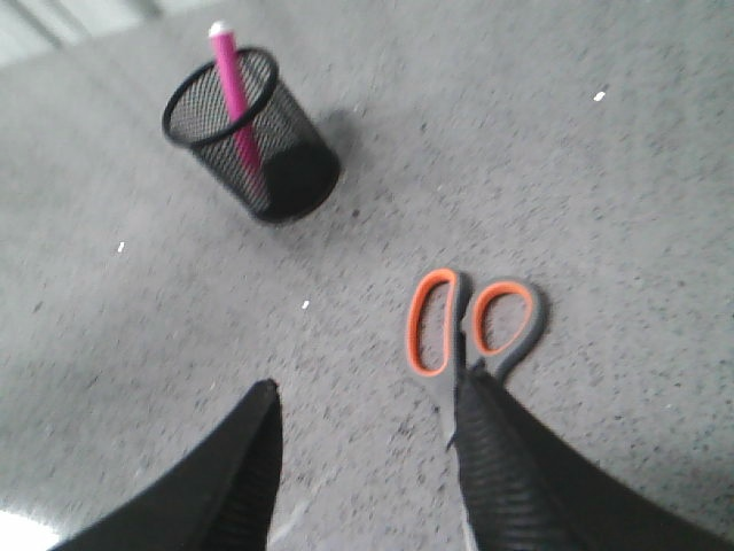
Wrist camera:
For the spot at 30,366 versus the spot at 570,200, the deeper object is the spot at 30,366.
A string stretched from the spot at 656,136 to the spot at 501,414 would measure 28.9 centimeters.
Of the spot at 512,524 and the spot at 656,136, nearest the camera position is the spot at 512,524.
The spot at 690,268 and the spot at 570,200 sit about 7.5 centimeters from each other.
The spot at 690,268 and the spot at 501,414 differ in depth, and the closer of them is the spot at 501,414.
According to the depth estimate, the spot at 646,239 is 29.4 centimeters from the camera.
